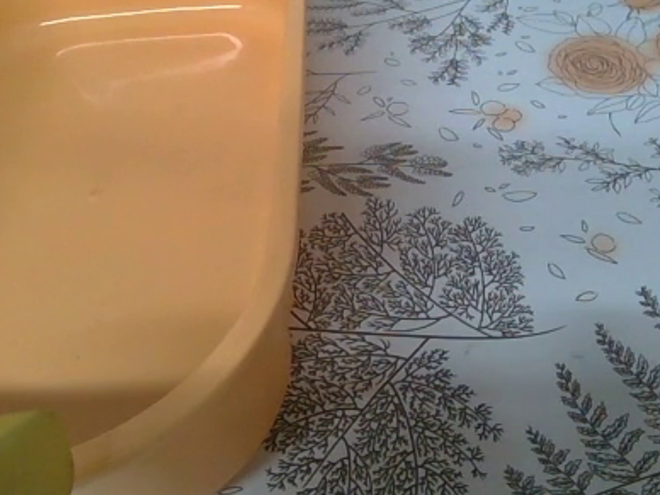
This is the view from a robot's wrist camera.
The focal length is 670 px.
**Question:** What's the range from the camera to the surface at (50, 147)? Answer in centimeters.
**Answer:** 25.8 cm

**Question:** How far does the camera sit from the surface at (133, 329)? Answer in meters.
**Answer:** 0.204 m

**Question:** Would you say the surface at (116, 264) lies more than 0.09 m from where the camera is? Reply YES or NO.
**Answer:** YES

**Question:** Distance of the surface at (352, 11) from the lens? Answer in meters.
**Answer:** 0.298 m

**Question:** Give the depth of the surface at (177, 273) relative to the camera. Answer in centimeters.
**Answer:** 21.5 cm

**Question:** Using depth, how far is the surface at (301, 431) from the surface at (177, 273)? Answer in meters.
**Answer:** 0.066 m

